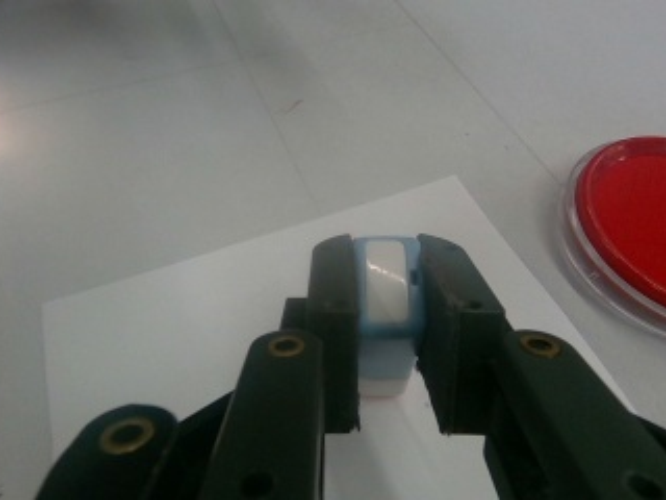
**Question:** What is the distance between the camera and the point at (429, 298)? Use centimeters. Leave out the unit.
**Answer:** 8

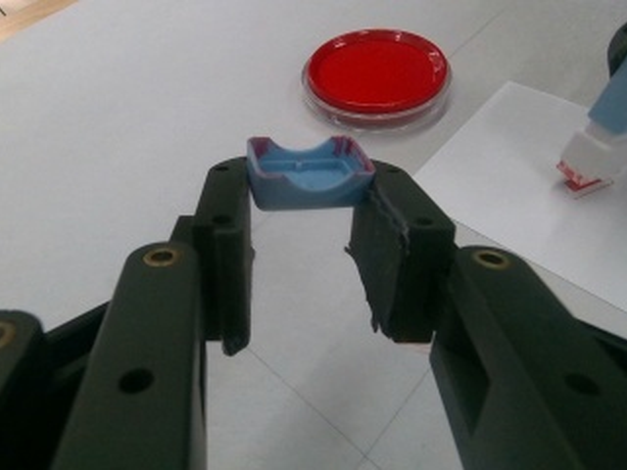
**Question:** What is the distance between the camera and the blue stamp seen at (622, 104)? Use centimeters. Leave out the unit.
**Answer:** 16

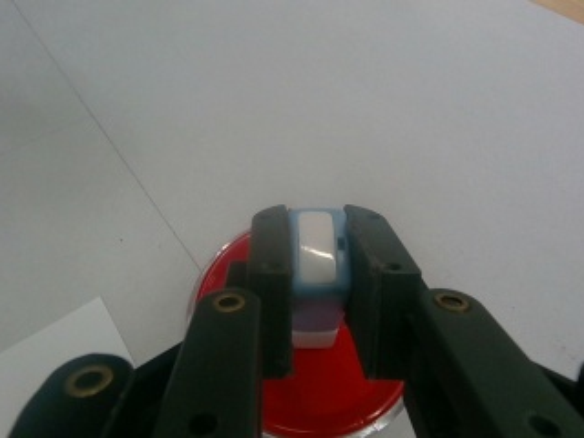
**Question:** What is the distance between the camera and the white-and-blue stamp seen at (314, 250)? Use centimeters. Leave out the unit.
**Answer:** 8

